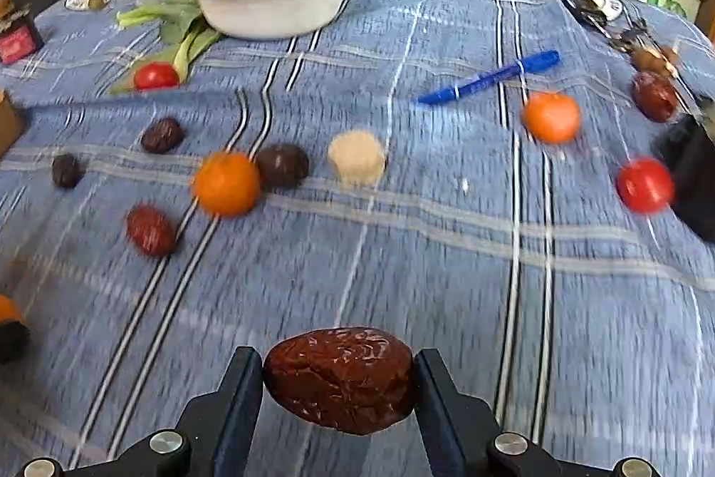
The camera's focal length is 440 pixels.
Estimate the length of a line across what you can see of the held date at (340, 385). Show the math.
Actual span ≈ 2.8 cm
Opposite edges: (340, 327), (340, 431)
Apparent span = 431 − 327 = 104 px
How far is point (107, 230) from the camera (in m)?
0.207
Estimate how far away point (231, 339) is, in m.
0.167
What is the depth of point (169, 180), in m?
0.226
